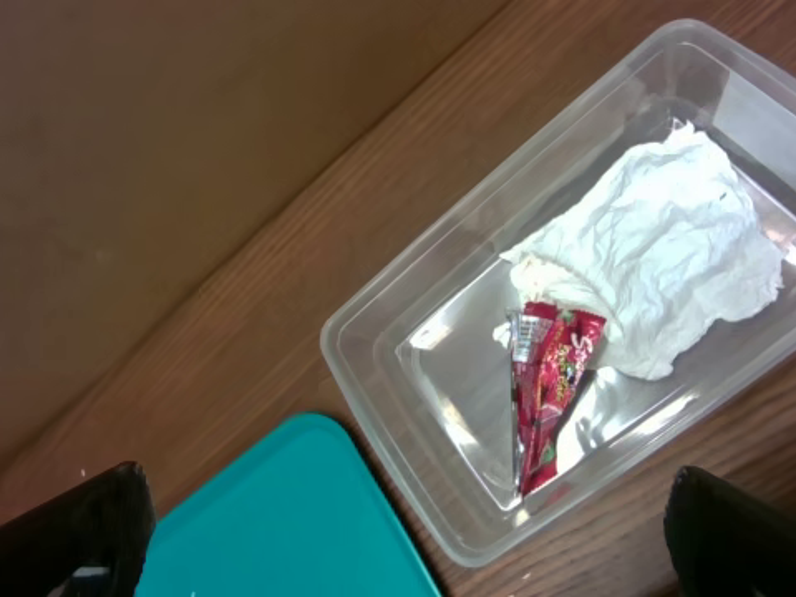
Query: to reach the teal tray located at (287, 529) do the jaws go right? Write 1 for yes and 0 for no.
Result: 0
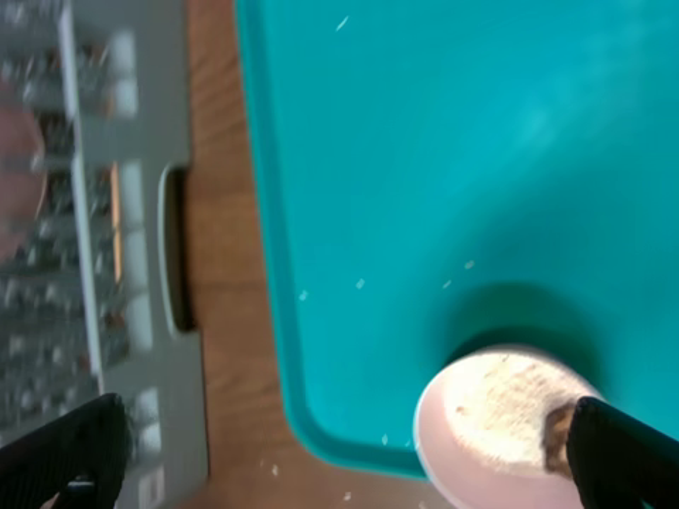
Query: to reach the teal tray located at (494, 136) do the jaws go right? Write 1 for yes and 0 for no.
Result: 1
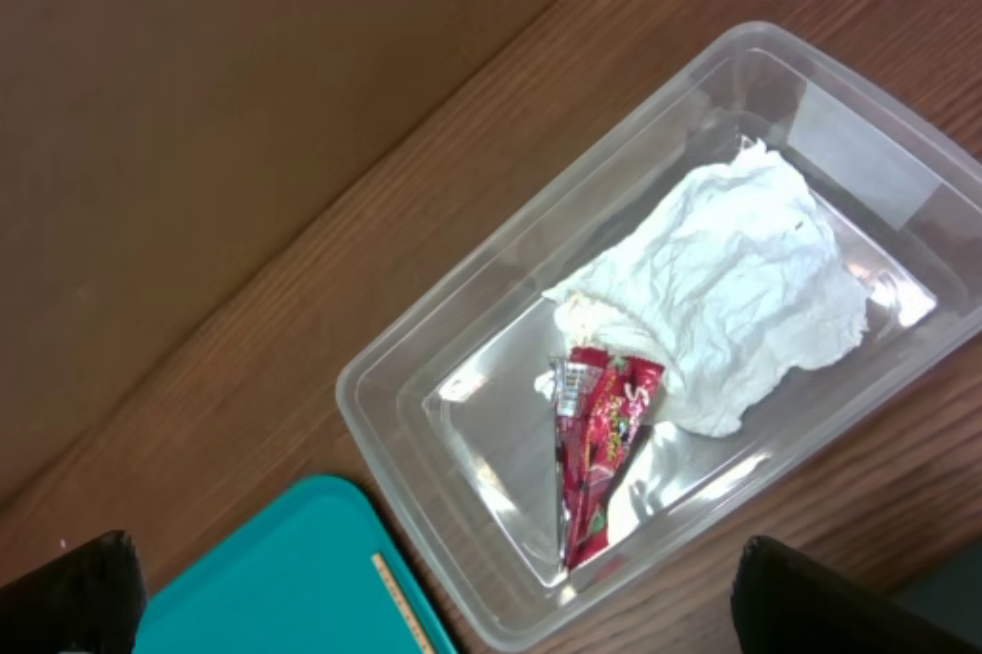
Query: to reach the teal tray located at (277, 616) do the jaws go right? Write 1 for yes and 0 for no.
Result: 0
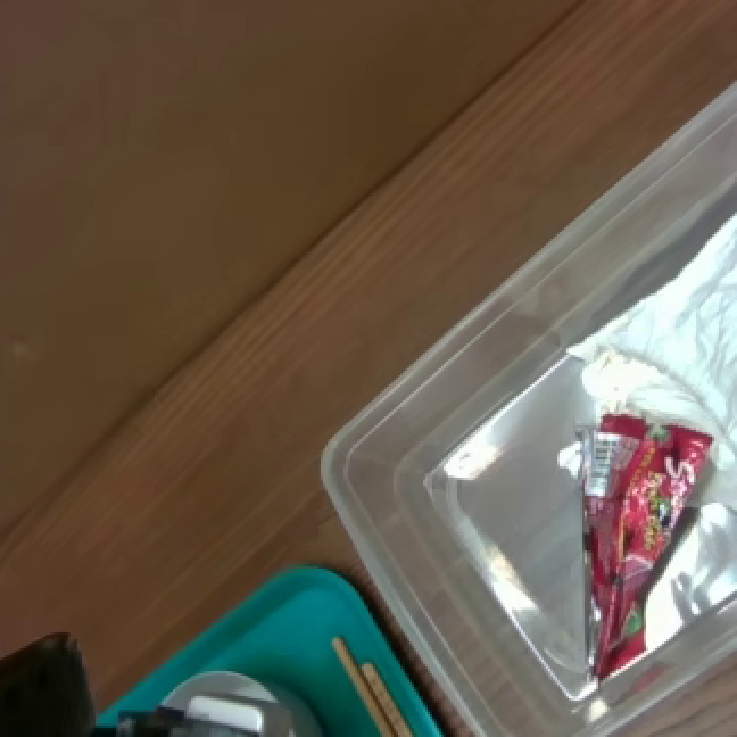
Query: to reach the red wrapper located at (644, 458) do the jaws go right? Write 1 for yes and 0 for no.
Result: 1
